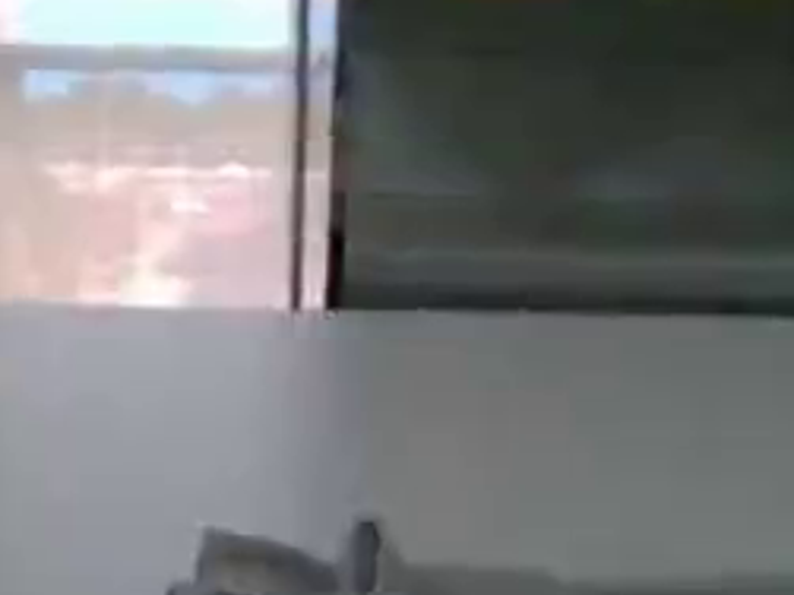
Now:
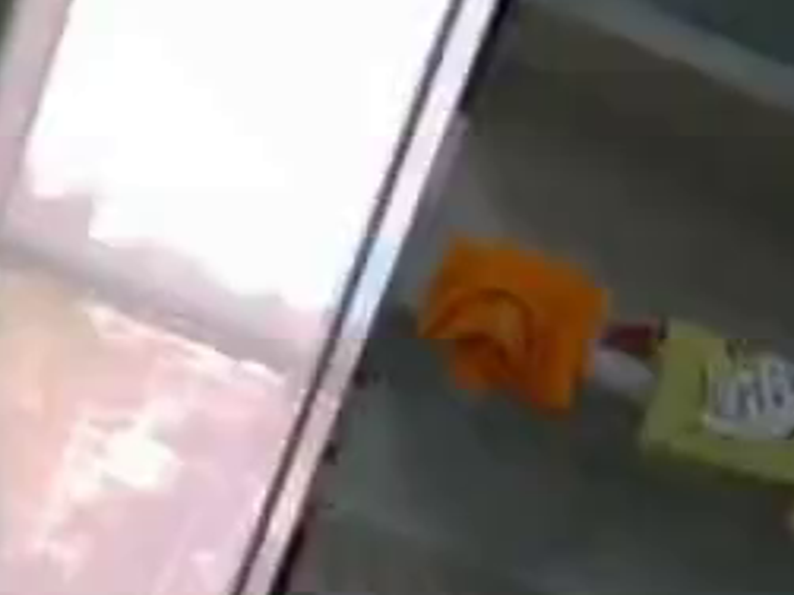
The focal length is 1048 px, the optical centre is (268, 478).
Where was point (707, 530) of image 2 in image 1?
[740, 80]
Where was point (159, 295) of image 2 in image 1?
[116, 50]
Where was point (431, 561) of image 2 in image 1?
[473, 208]
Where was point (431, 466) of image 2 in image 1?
[443, 115]
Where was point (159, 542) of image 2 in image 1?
[205, 299]
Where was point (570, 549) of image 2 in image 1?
[607, 150]
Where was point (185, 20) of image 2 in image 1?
out of view
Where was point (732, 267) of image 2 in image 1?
out of view
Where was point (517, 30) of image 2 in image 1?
out of view
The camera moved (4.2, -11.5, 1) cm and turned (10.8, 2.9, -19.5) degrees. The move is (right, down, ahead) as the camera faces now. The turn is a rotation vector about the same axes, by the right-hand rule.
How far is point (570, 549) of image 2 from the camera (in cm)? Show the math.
Same point in image 1: (607, 150)
Lens distortion: small
Without the rotation = (607, 150) rotated by (-10.8, -2.9, 19.5) degrees = (594, 472)
Disparity in y = 472 - 549 = -77 px
Pixels from centre = 472 - 478 = -6 px
Depth = (focal length * move down - pixels from centre * move ahead) / disparity = (1048 * (-11.5) - (-6) * 1) / (-77) = (-12052 - (-6)) / (-77) = -12046 / (-77) = 156.4 cm
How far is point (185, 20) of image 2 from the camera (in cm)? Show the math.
Same point in image 1: out of view, so can't triangulate
Depth by eye ≈ 164.5 cm
